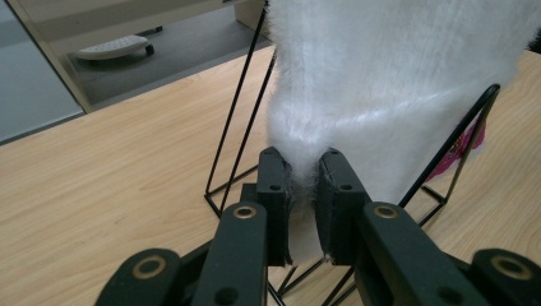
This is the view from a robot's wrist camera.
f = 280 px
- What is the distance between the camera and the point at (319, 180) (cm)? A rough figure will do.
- The point at (319, 180) appears at a camera distance of 9 centimetres.
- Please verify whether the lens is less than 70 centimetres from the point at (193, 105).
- Yep
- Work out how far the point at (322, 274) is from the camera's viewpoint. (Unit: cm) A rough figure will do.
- In camera coordinates, the point at (322, 274) has a depth of 24 centimetres.
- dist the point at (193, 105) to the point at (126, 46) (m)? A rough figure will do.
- Between the point at (193, 105) and the point at (126, 46), the distance is 1.48 metres.
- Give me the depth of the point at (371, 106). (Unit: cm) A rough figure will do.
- The range from the camera to the point at (371, 106) is 11 centimetres.
